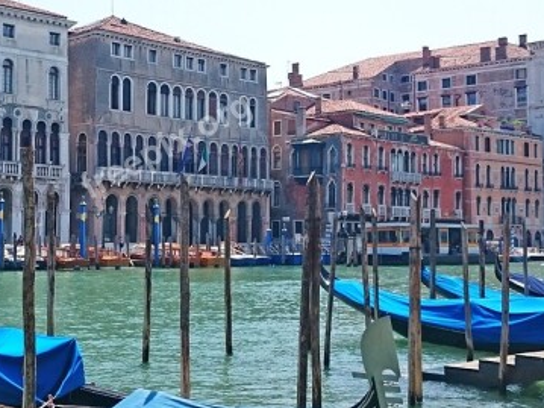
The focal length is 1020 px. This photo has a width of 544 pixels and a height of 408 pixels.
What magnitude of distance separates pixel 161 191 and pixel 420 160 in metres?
12.0

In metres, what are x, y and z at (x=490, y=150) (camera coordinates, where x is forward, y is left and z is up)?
(45.24, -9.44, 2.31)

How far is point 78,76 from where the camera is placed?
34.8m

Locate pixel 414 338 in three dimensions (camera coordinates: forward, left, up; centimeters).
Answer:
(804, -110, -104)

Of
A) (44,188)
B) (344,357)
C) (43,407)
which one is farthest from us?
(44,188)

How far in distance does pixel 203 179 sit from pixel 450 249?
33.8 ft

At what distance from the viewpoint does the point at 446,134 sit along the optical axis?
4402cm

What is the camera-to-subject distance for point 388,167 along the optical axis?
40.6 meters

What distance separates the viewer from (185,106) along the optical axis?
122 feet

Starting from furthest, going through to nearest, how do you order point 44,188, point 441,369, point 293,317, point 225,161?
point 225,161 > point 44,188 > point 293,317 > point 441,369

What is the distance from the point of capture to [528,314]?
11.0 metres

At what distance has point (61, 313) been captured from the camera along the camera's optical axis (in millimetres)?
16316

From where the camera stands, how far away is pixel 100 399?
22.2 feet

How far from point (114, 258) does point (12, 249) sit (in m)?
3.49

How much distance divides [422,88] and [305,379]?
44774mm

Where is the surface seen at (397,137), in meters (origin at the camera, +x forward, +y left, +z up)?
(41.32, -5.00, 2.66)

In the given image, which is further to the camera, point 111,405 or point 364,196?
point 364,196

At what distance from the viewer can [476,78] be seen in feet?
163

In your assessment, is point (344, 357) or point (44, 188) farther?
point (44, 188)

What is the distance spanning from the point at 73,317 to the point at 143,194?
19699mm

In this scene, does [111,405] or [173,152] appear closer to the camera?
[111,405]

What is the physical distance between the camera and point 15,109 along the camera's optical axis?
3206 cm

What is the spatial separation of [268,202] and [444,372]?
30.5 meters
